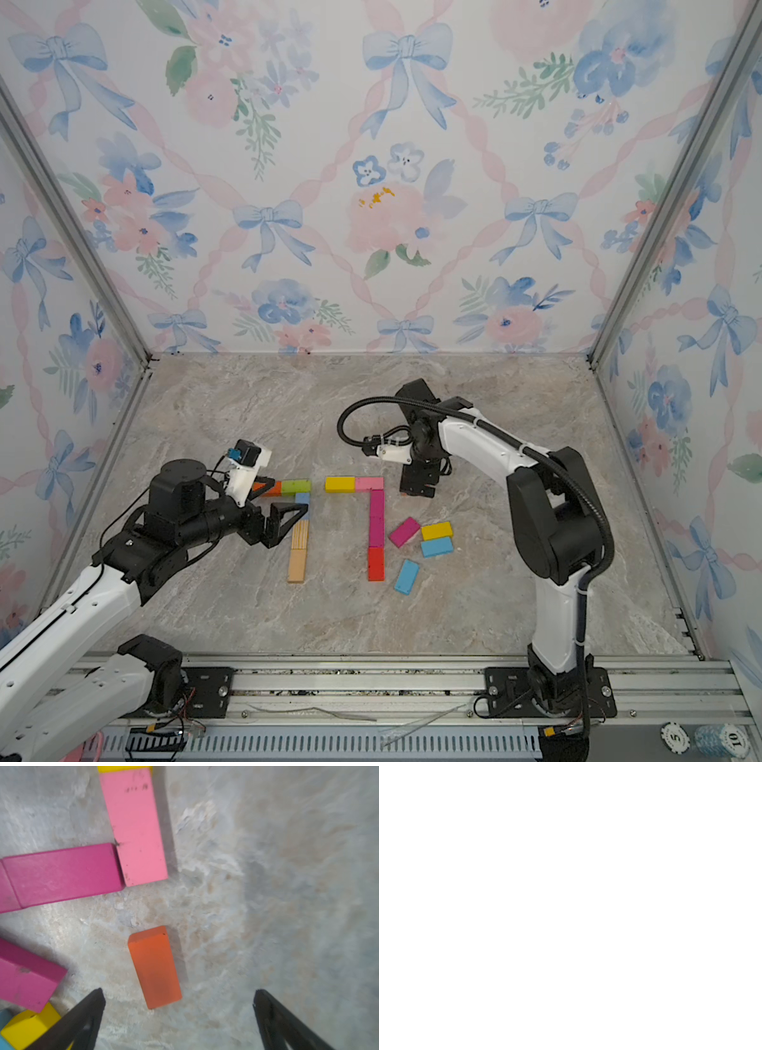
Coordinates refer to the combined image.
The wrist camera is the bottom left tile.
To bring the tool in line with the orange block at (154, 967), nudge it left.
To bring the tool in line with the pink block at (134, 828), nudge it left.
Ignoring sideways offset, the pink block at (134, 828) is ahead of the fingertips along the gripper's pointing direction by 4cm.
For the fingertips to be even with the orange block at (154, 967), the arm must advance 3cm.
